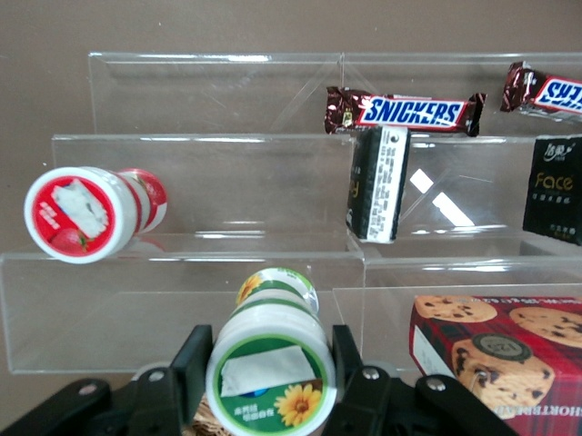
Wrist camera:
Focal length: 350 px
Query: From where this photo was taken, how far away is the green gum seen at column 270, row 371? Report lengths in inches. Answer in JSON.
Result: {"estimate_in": 5.4}
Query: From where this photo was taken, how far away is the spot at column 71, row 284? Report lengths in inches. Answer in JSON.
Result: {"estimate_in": 10.1}
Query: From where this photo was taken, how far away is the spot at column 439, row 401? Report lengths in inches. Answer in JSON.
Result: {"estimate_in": 3.6}
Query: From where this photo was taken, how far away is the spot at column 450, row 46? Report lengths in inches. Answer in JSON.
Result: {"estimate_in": 13.7}
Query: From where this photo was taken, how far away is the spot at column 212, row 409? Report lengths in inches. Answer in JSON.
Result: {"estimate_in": 5.5}
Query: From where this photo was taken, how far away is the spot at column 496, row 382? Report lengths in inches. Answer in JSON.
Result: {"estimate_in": 5.7}
